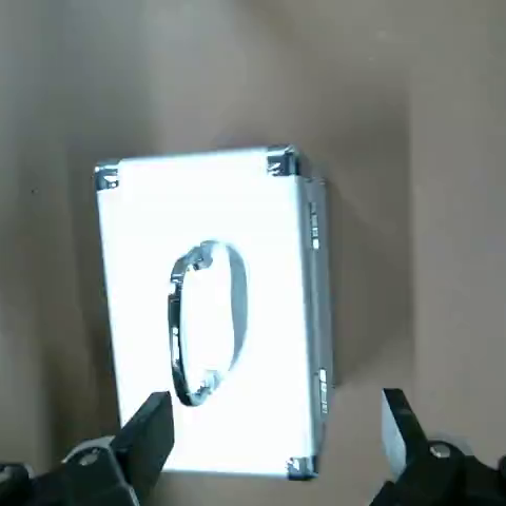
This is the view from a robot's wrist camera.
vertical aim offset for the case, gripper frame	up 5.1cm
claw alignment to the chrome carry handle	left 6.4cm, then up 3.7cm
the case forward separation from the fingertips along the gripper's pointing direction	14.4cm
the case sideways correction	left 5.6cm
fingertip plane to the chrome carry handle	13.6cm
